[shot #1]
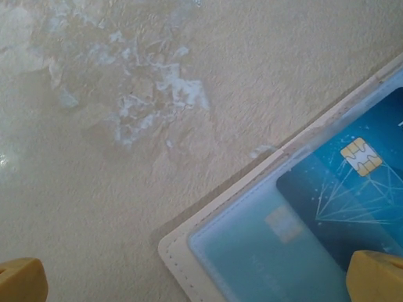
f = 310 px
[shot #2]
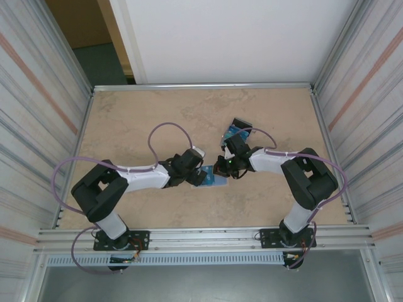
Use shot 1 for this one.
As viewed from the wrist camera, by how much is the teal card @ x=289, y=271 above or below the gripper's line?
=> 0.3 in down.
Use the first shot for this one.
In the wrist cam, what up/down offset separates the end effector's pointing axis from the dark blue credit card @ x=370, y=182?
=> 0.8 in up.
